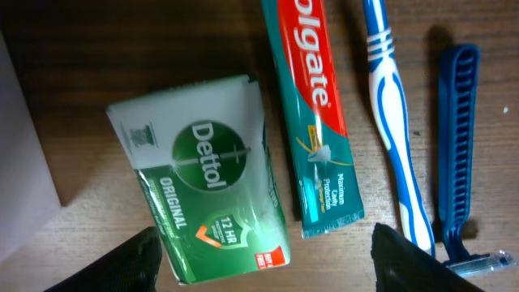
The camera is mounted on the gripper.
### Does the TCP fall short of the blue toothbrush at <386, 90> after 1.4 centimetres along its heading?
Yes

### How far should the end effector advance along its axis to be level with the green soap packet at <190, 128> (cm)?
Roughly 1.5 centimetres ahead of the tips.

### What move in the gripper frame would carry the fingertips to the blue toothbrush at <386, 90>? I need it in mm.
In gripper coordinates, the offset from the fingertips to the blue toothbrush at <386, 90> is 50 millimetres to the right, 48 millimetres up and 29 millimetres forward.

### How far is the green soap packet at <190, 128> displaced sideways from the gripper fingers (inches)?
From here, 0.9 inches to the left.

